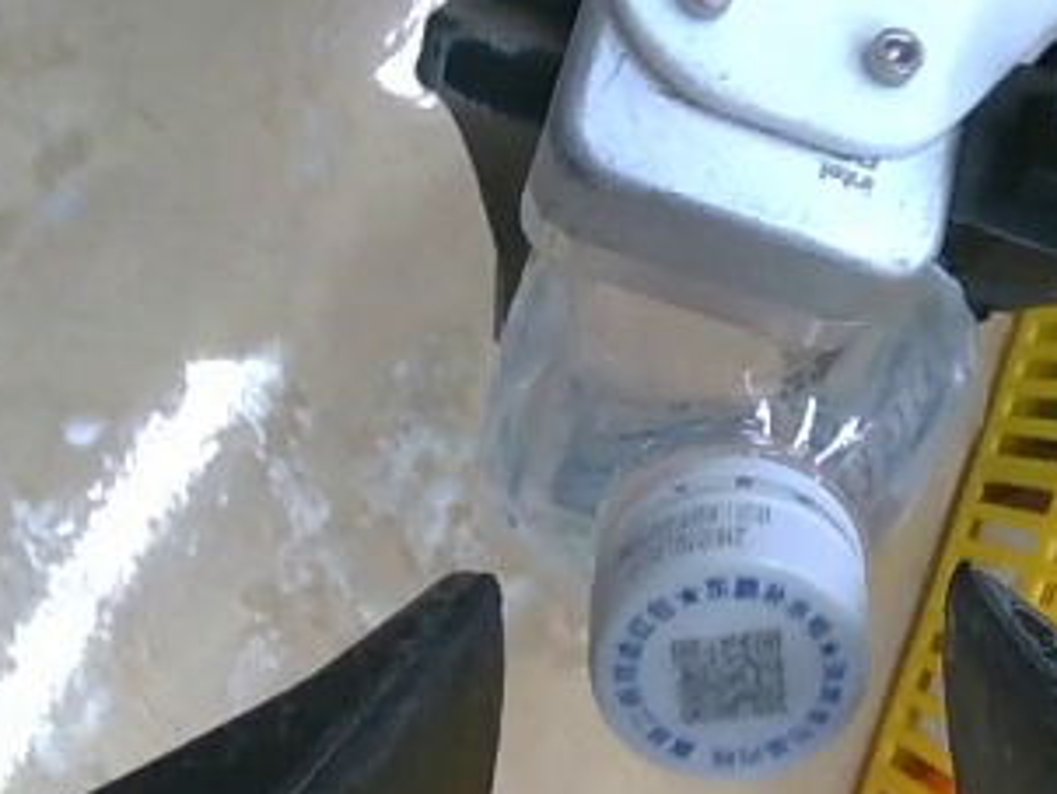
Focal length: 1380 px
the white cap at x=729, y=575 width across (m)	0.03
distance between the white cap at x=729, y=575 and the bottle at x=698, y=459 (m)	0.02
